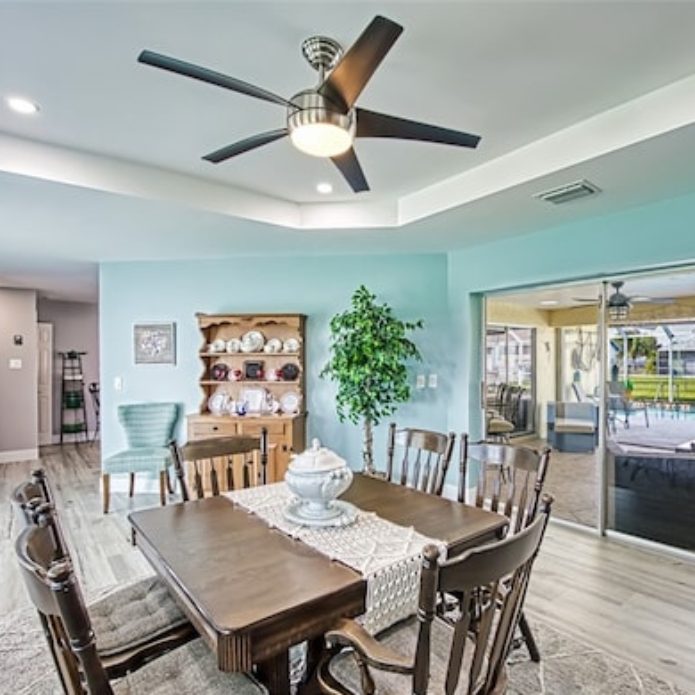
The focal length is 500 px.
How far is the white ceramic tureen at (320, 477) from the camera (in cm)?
198.8
